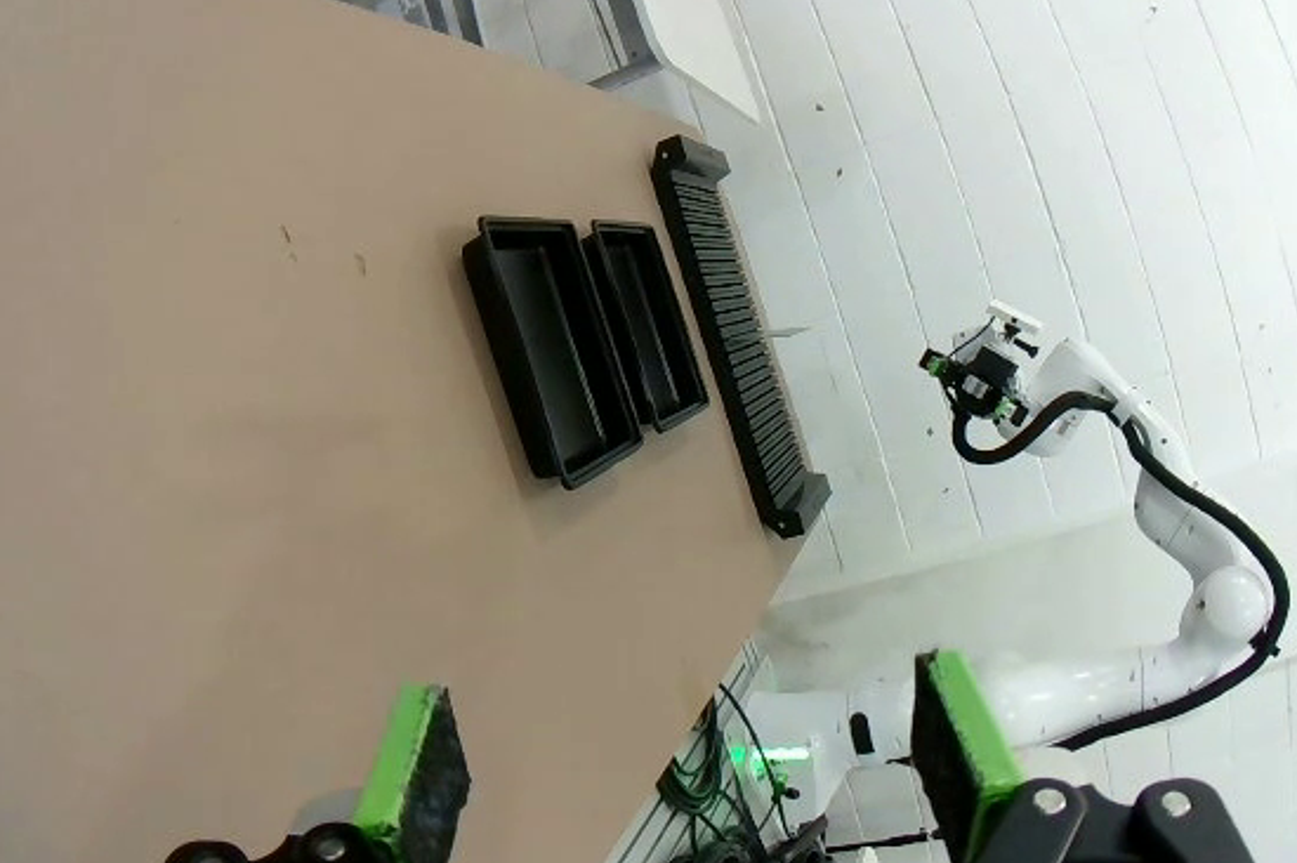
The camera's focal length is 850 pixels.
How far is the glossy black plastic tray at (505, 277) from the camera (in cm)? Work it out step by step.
Actual size ≈ 18.9 cm
Opposite edges: (511, 219), (594, 477)
Size in the image = √((594 − 511)² + (477 − 219)²) = 271 px
Distance = focal length × actual size ÷ size in the image = 850 × 18.9 ÷ 271 = 59.3 cm
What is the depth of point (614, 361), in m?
0.673
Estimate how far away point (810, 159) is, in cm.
209.5
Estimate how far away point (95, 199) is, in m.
0.288
